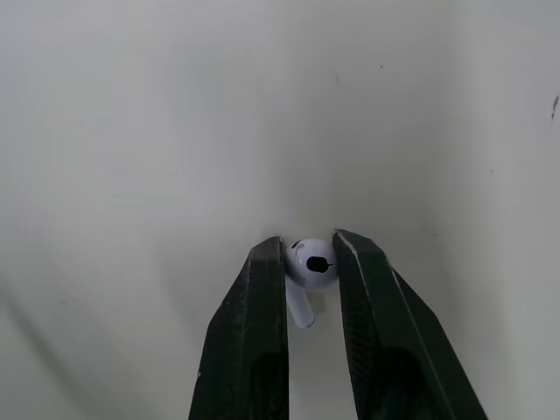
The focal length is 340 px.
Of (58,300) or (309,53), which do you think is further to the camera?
(58,300)

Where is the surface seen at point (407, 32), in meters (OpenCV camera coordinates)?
(0.031, -0.044, 0.083)

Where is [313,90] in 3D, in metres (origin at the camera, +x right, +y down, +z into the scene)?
(0.008, -0.031, 0.088)

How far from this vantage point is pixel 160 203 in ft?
0.322

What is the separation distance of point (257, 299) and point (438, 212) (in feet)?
0.195

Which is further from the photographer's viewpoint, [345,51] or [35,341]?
[35,341]

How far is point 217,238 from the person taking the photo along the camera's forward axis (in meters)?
0.101

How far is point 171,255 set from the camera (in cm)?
10.3

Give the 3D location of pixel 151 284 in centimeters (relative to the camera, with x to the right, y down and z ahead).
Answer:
(-4.1, 2.3, 10.6)

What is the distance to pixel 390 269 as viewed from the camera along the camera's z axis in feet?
0.246

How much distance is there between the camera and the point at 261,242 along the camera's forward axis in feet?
0.302

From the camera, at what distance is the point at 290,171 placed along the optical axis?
9.5cm

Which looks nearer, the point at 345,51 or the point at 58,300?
the point at 345,51

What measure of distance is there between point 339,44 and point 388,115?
0.022m

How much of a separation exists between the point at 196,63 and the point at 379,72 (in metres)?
0.047

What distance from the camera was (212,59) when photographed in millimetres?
85

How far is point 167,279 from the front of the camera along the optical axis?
105 mm

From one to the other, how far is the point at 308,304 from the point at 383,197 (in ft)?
0.125

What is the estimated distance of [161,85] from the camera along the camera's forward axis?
3.45 inches
